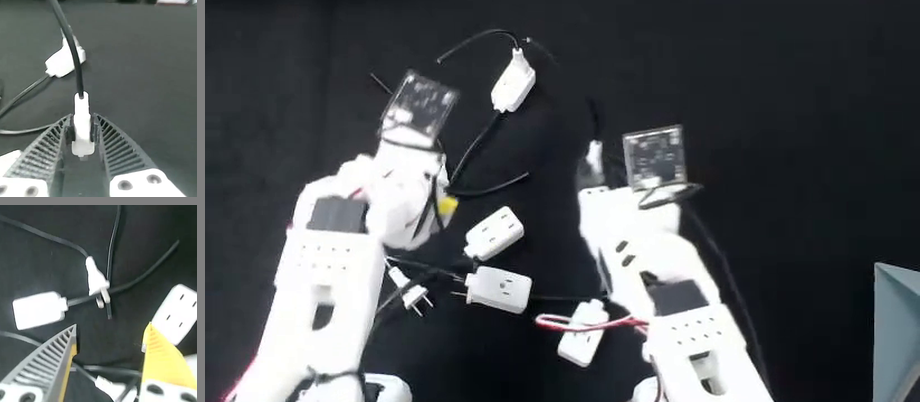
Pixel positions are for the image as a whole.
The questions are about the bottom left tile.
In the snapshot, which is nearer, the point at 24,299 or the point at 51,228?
the point at 24,299

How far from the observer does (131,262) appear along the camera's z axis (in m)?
0.20

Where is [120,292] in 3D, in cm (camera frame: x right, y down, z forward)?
(2.3, -1.2, 19.6)

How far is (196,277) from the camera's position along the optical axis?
187 millimetres

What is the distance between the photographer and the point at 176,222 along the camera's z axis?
193 mm

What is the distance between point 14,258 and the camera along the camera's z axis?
21.3 centimetres

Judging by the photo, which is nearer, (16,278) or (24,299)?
(24,299)

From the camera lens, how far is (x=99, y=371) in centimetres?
19.4

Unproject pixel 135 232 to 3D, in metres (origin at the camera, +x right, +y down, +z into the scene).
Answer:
(0.039, -0.074, 0.197)

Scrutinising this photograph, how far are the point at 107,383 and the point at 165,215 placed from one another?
178mm

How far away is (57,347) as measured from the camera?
10.5 centimetres

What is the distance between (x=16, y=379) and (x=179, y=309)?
0.14m

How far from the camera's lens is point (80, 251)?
204mm

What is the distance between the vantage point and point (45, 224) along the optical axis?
0.692 feet

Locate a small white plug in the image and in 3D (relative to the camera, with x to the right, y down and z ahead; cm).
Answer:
(97, 283), at (-0.1, -2.0, 18.5)

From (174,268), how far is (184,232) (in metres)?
0.04

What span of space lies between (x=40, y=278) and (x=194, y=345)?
0.17 meters
